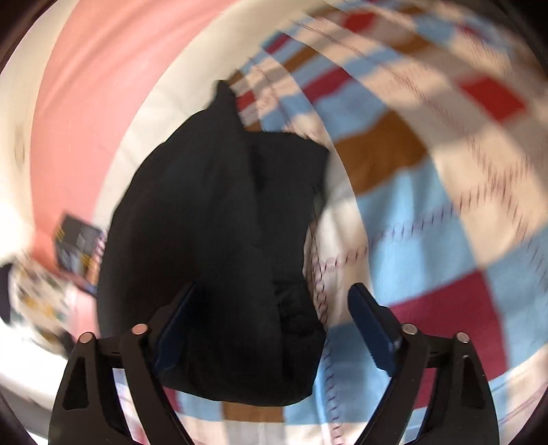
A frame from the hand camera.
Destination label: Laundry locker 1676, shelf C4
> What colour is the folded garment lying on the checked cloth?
The folded garment is black.
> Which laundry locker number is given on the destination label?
Locker 1676
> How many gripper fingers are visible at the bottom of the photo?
Two gripper fingers are visible.
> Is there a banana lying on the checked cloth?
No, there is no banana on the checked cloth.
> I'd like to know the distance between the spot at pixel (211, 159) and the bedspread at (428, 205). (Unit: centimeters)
15.0
